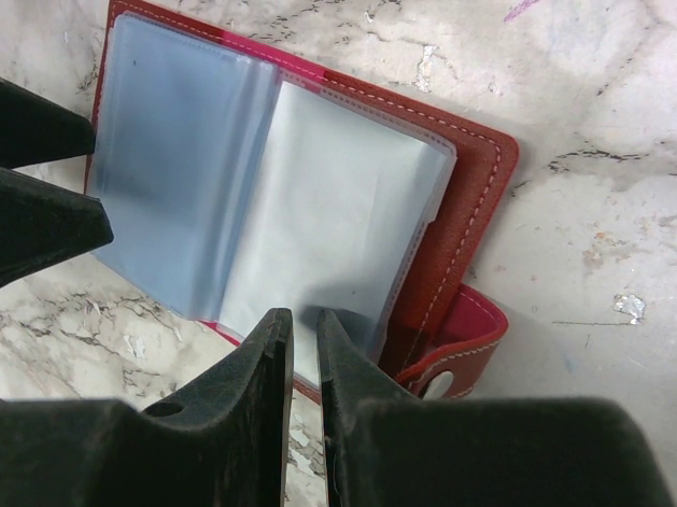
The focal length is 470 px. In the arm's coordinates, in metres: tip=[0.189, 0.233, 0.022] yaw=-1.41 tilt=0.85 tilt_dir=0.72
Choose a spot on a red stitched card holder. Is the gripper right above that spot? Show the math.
Red stitched card holder: at (446, 323)
Spot straight below the gripper: (321, 311)
Offset right in the image ≈ 0.043 m
Offset up in the image ≈ 0.004 m
Image right, in the arm's axes = (cos(yaw), sin(yaw)) = (cos(-1.41), sin(-1.41)) = (0.160, -0.987)
Image up, in the arm's axes = (-sin(yaw), cos(yaw)) = (0.987, 0.160)
Move = offset right × image right + offset up × image up = 0.043 × (0.160, -0.987) + 0.004 × (0.987, 0.160) = (0.011, -0.042) m
Goal = tip + move = (0.189, 0.233) + (0.011, -0.042) = (0.200, 0.191) m
Distance to move = √(0.011² + (-0.042)²) = 0.043 m
Lined up (within 0.02 m)? 0.043 ≥ 0.02, so no
